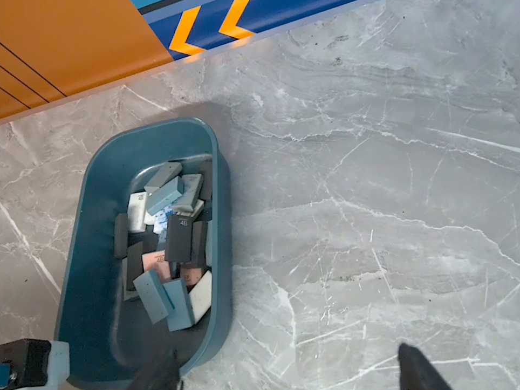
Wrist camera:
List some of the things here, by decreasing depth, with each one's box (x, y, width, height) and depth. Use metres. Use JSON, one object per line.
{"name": "black rectangular box", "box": [198, 159, 15, 51], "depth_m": 0.423}
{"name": "black rectangular box", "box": [113, 212, 16, 47], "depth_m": 0.409}
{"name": "light blue rectangular box", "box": [146, 176, 38, 39], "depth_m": 0.401}
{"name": "black rectangular box", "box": [183, 220, 25, 48], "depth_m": 0.384}
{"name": "blue plastic bin", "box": [55, 118, 177, 272], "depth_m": 0.384}
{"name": "black rectangular box", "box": [165, 214, 27, 49], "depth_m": 0.372}
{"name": "light blue rectangular box", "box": [163, 278, 32, 53], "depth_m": 0.356}
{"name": "light blue rectangular box", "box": [134, 269, 39, 54], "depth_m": 0.349}

